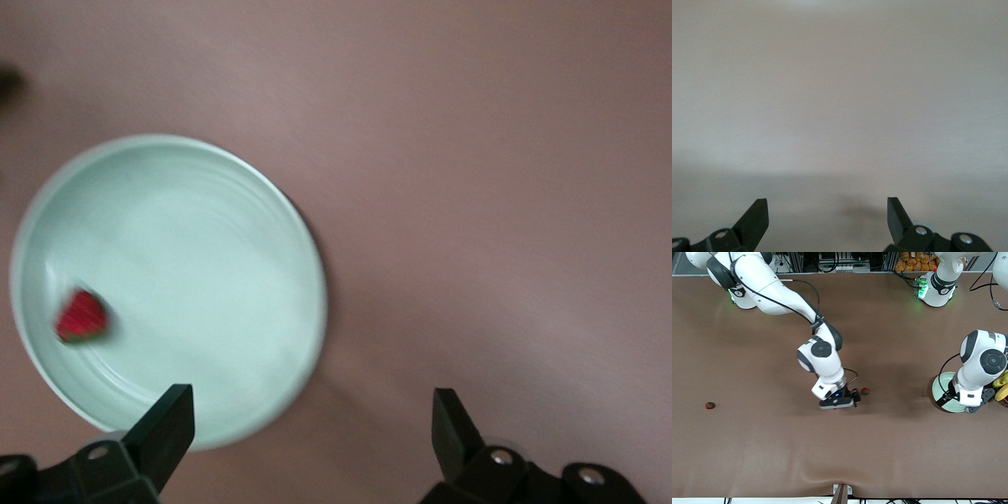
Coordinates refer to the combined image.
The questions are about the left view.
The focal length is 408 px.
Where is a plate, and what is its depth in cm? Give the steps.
Position in the image: (211, 264)
Opposite edges: (11, 254), (326, 324)
Size in pixels = √((326 − 11)² + (324 − 254)²) = 323 px
Real size ≈ 20.2 cm
Depth = focal length × real size / size in pixels = 408 × 20.2 / 323 = 25.5 cm
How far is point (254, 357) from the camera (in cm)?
27.5
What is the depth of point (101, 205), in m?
0.27
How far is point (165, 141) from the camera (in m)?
0.25
